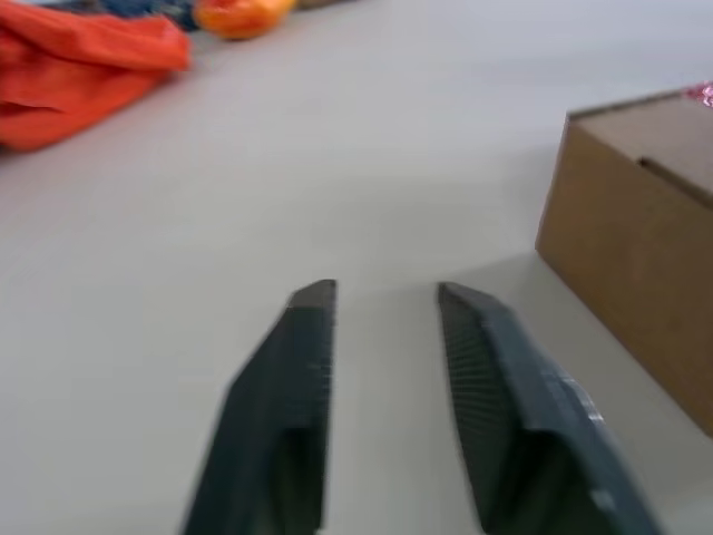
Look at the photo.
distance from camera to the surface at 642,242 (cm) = 13
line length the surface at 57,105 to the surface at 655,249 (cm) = 40
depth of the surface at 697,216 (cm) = 11
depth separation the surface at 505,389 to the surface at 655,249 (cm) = 7
